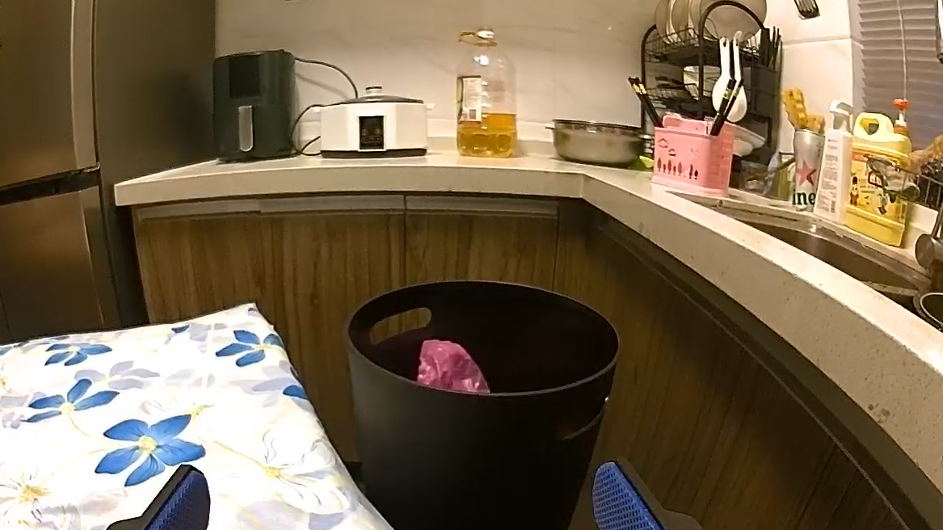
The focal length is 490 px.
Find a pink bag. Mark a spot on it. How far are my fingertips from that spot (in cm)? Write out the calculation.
Where the fingertips would meet: at (405, 469), depth ≈ 12.9 cm
Pink bag: at (446, 364), depth ≈ 47.3 cm
Forward = object depth - fingertip depth = 47.3 - 12.9 = 34.4 cm
Right of the fingertips ≈ 4.2 cm
Down from the fingertips ≈ -0.7 cm
Straight-line distance = √(forward² + right² + down²) = √(34.4² + 4.2² + (-0.7)²) = 34.7 cm
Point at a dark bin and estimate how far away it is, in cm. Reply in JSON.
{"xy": [477, 481], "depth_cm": 32.8}
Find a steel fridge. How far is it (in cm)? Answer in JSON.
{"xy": [69, 0], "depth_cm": 63.7}
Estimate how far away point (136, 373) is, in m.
0.469
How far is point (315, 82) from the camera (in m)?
1.314
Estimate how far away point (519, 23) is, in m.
1.207
